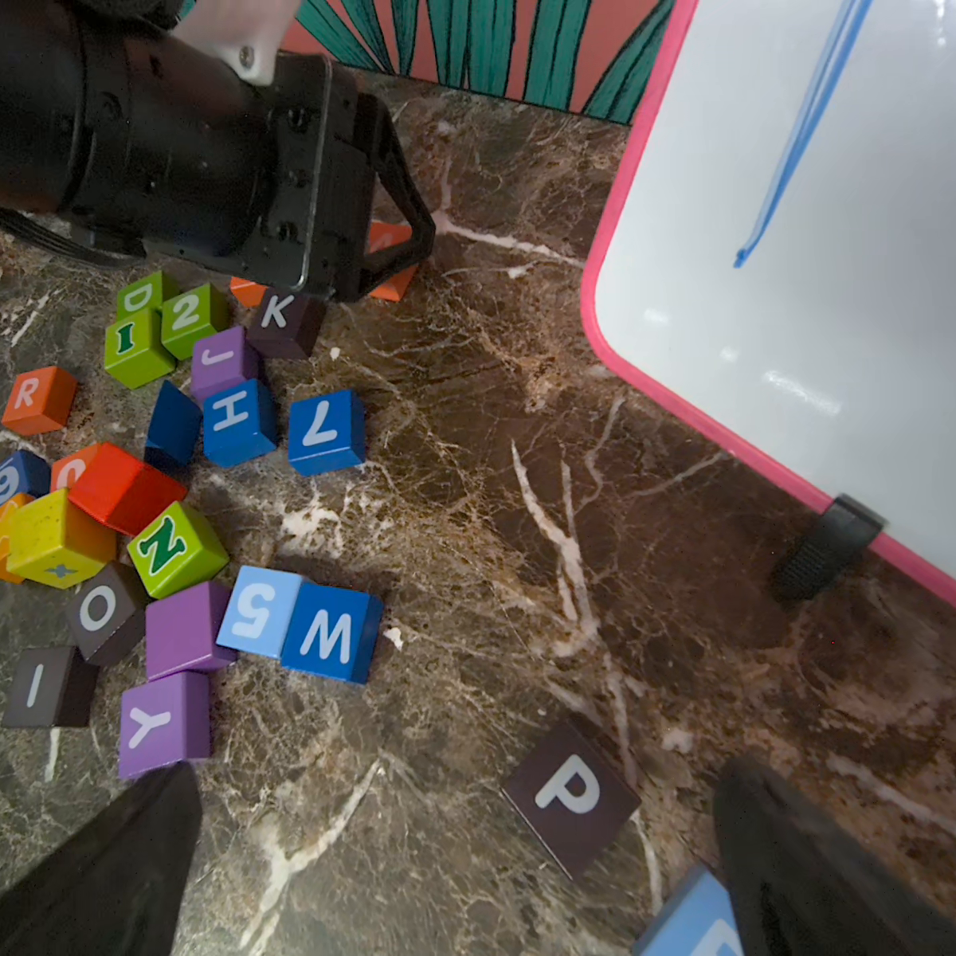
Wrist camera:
**Spin the picture half a turn in its own plane. Which side of the yellow block located at 58,542 is the blue block located at 329,446 on then, left or right?
1: left 2: right**
1

**If a spotlight crossed the photo starting at the right edge, would it light the whiteboard located at 945,167 after or before lighting the centre?
1: after 2: before**
2

